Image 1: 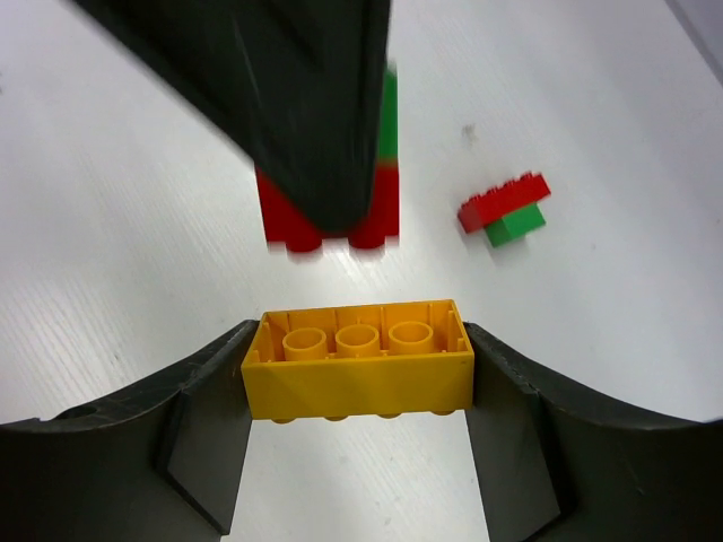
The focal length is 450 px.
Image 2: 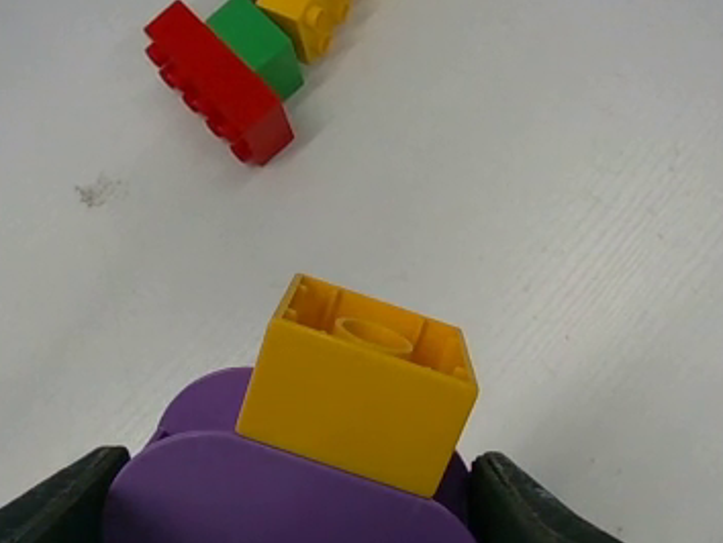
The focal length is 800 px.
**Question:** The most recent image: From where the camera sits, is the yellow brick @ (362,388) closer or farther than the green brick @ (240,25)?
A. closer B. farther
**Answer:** A

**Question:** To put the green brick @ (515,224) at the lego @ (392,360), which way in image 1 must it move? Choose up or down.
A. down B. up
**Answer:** A

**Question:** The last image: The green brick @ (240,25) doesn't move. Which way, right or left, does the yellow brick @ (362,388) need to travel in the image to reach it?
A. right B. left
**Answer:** B

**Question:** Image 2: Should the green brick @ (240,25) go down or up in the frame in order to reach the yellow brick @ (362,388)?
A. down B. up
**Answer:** A

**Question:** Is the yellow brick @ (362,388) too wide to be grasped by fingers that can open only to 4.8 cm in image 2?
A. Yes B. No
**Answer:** B

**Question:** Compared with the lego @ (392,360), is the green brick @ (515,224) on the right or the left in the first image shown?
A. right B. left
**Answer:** A

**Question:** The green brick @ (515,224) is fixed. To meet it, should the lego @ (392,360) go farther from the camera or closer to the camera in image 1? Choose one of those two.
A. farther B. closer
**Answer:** A

